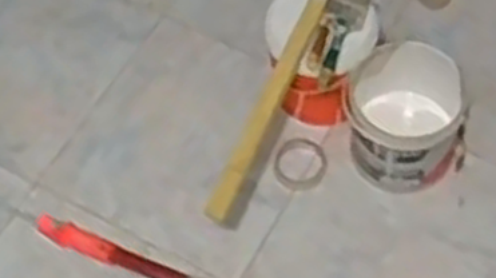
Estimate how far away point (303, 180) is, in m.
1.740
